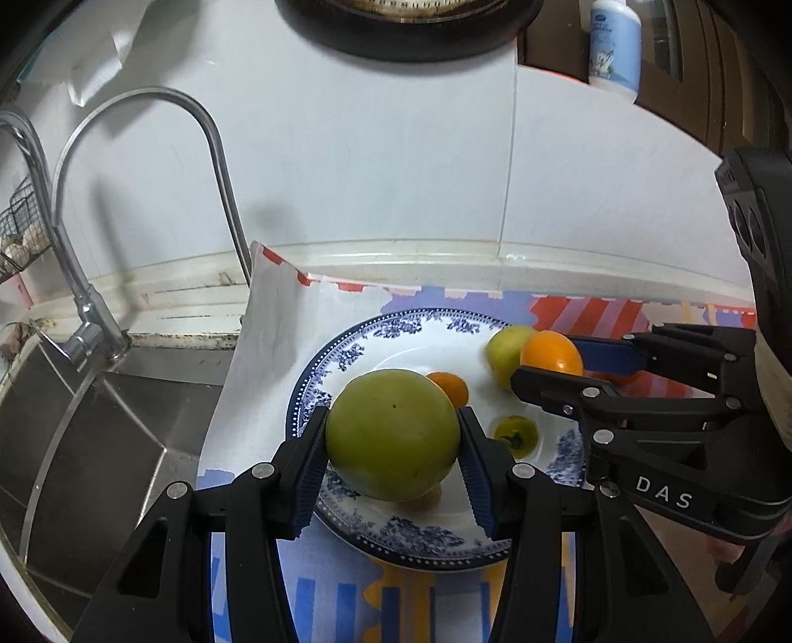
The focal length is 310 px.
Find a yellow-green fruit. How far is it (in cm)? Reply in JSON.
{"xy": [391, 432], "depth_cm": 8.8}
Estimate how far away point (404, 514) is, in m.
0.154
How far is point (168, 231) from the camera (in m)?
0.280
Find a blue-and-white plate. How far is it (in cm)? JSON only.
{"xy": [424, 340], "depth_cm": 26.4}
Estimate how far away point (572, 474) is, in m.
0.158
